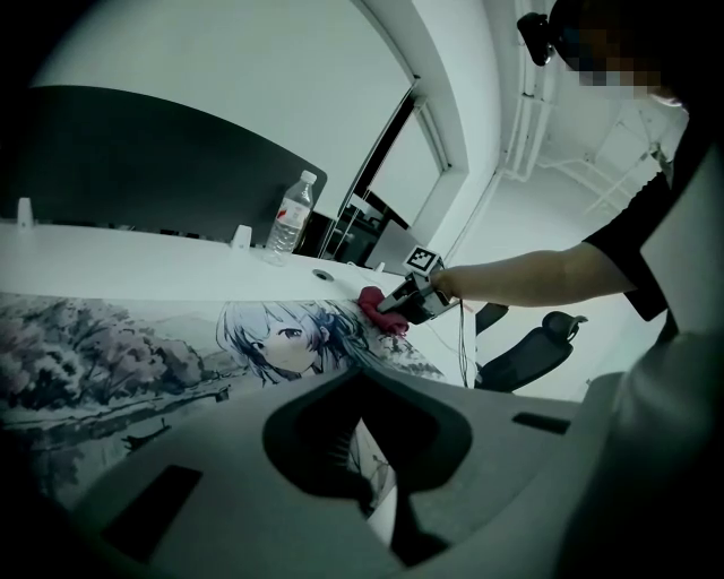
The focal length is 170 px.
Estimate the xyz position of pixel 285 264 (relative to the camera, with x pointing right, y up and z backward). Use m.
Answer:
(-0.194, 0.060, -0.409)

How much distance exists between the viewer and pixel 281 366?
17.9cm

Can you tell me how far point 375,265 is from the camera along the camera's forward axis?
0.829m

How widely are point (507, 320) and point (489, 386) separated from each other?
5.170 ft

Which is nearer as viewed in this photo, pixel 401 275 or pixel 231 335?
pixel 231 335

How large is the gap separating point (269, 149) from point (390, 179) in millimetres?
815

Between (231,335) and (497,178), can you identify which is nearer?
(231,335)

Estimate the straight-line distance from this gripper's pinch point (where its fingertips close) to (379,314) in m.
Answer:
0.284

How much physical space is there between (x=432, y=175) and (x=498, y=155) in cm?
159.8

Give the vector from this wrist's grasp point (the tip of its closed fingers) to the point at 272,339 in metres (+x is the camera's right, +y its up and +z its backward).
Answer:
(-0.127, -0.016, -0.095)

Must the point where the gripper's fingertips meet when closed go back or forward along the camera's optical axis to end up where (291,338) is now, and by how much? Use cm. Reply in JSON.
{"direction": "forward", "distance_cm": 11.5}

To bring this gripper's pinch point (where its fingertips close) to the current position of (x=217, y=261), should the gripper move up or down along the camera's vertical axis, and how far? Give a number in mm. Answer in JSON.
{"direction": "up", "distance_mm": 104}

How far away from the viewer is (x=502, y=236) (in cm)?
192.6

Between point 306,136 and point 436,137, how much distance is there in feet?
3.171

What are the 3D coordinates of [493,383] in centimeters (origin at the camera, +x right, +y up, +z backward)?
(76.1, -55.9, -76.8)

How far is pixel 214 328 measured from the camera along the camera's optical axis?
16.6cm

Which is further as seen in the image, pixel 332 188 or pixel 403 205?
pixel 403 205

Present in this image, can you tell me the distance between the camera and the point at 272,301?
0.270 metres

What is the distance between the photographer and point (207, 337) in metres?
0.151

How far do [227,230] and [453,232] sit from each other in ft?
6.531

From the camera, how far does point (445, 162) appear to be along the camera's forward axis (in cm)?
112.9

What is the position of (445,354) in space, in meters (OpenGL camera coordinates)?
(0.226, -0.183, -0.422)

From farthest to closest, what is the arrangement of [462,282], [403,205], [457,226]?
[457,226]
[403,205]
[462,282]

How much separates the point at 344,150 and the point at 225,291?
67.1 cm

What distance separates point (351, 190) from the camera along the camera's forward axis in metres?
0.716

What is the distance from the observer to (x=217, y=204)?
0.268 m

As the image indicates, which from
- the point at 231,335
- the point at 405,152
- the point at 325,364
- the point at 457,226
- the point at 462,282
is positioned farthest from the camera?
the point at 457,226
